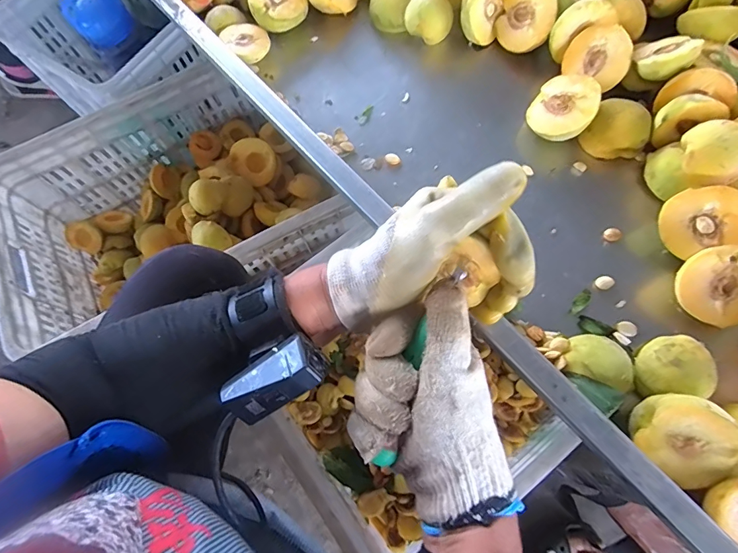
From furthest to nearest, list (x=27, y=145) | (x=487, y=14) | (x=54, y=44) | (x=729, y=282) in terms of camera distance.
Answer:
(x=54, y=44) > (x=27, y=145) > (x=487, y=14) > (x=729, y=282)

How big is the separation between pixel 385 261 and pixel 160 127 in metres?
0.673

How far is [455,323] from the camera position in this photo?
255 millimetres

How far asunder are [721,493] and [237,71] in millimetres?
565

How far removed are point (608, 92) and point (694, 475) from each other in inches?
14.31

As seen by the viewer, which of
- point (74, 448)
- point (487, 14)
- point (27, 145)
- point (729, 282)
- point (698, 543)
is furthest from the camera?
point (27, 145)

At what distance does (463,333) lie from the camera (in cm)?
25.5

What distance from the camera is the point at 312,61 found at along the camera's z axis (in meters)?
0.520

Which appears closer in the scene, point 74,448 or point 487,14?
point 74,448

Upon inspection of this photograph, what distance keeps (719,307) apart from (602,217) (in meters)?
0.122

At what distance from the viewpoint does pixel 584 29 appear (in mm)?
437

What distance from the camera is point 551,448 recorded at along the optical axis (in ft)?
1.506

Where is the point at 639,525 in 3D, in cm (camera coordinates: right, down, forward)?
(32.4, 29.9, 50.7)

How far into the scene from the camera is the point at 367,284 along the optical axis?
0.889 ft

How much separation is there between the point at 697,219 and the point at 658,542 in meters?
0.377

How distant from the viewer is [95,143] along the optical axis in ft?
2.350

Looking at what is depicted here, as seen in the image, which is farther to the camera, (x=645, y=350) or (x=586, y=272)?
(x=586, y=272)

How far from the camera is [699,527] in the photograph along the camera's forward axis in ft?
0.886

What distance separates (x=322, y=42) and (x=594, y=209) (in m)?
0.379

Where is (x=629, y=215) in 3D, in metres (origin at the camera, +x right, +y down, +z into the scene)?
(0.256, -0.060, 0.416)

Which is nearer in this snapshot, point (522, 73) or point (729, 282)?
point (729, 282)

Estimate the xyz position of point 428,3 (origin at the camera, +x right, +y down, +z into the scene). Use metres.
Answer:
(0.068, -0.309, 0.479)

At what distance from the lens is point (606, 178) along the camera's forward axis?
42.9 cm
